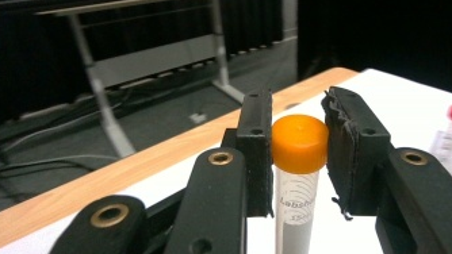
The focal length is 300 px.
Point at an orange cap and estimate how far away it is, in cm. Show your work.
Location: (298, 131)
Opposite edges: (300, 115), (300, 173)
Size in pixels = 173 - 115 = 58 px
Real size ≈ 1.8 cm
Distance = focal length · real size / size in pixels = 300 · 1.8 / 58 = 9.3 cm
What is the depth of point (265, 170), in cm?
7.7
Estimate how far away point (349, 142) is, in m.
0.077
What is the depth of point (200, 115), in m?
1.743
